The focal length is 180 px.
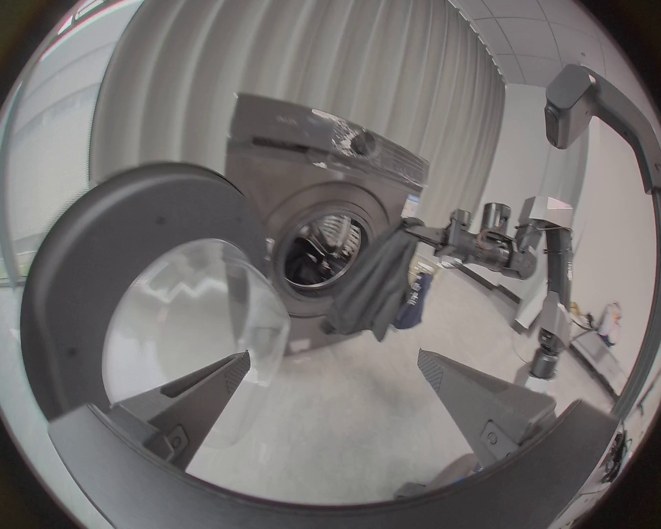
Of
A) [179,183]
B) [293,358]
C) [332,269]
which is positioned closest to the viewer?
[179,183]

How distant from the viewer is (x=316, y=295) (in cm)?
59.7

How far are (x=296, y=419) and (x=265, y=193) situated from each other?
68.1 centimetres

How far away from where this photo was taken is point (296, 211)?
0.411m

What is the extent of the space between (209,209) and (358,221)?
39.5 cm

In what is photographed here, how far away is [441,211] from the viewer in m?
1.568

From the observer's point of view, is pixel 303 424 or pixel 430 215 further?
pixel 430 215

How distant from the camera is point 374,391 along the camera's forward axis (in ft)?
2.032

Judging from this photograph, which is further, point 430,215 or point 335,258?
point 430,215

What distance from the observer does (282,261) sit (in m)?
0.456

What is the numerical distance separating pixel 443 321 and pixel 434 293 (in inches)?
16.23

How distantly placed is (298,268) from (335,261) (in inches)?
7.35

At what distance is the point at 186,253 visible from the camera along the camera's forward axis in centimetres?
15.6

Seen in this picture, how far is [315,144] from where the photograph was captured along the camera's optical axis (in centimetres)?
32.8

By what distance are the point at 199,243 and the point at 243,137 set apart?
0.235m

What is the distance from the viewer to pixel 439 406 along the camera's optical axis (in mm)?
568

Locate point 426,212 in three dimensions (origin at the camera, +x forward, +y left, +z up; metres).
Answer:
(1.467, -0.871, 0.472)

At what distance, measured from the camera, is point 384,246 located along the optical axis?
1.098 feet

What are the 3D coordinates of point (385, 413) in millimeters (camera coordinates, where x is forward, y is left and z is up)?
(539, -211, -568)

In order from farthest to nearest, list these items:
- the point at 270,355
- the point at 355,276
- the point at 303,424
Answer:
the point at 303,424
the point at 355,276
the point at 270,355

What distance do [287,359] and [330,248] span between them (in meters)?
0.538

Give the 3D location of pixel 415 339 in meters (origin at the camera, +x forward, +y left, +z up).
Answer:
(0.926, -0.492, -0.436)

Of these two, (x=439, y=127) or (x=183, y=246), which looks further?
(x=439, y=127)
